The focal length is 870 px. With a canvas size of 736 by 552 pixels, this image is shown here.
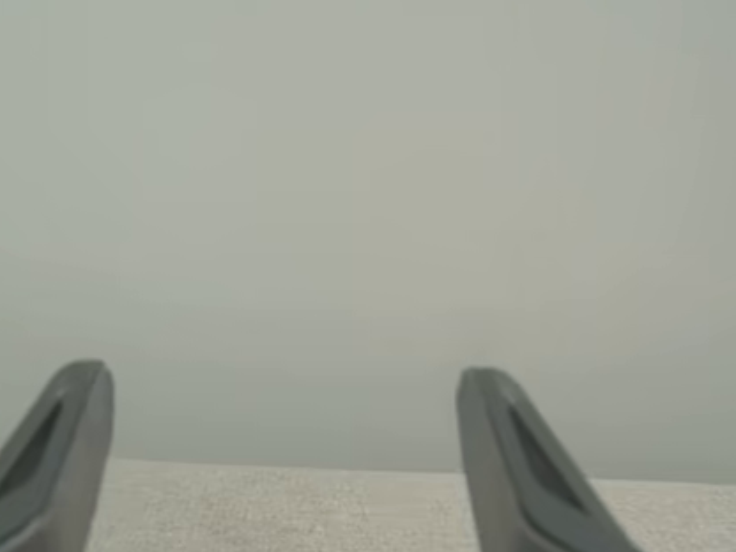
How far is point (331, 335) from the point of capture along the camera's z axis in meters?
0.568

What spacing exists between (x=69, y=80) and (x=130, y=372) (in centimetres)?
20.4

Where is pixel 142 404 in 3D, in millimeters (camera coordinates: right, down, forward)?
(-160, 91, 601)

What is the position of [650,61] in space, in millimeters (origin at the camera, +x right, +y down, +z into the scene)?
(148, -114, 491)

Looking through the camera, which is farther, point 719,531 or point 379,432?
point 379,432

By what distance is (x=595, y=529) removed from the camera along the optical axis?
0.275 feet

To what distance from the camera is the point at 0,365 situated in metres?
0.597

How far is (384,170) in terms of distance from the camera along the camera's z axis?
52.2cm

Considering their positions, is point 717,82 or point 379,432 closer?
point 717,82

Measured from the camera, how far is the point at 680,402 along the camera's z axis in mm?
570

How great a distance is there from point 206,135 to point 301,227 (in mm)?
81

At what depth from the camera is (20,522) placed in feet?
0.253

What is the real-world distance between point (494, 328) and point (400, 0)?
0.206 m

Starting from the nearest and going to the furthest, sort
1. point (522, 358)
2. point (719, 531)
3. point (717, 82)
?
point (719, 531) < point (717, 82) < point (522, 358)

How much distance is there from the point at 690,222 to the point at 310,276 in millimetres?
223

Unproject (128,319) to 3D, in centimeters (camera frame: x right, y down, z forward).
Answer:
(-16.3, 2.9, 57.5)

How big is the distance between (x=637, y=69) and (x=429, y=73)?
110 millimetres

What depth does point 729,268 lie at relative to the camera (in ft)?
1.752

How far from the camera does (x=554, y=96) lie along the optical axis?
501 millimetres

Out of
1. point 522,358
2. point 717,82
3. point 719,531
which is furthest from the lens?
point 522,358

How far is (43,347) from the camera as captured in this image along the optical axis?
589 millimetres

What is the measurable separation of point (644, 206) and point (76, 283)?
35.7 centimetres
